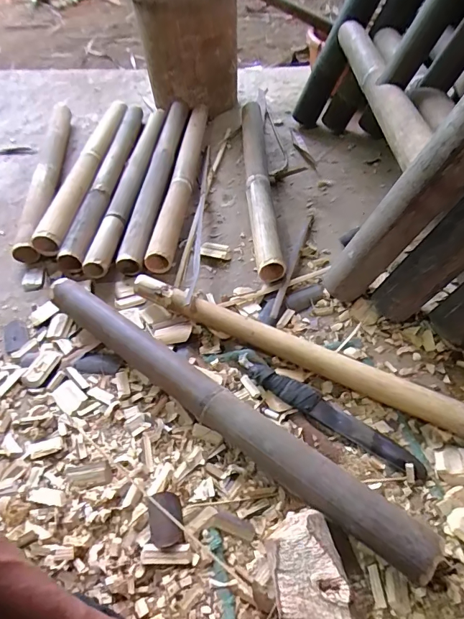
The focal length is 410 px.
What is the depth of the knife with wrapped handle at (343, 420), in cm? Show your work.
Endpoints: (241, 359), (426, 480)
True size: about 30.3 cm
Apparent size = sqrt((426 - 241)^2 + (480 - 359)^2) = 221 px
Depth = focal length * true size / apparent size = 410 * 30.3 / 221 = 56.2 cm
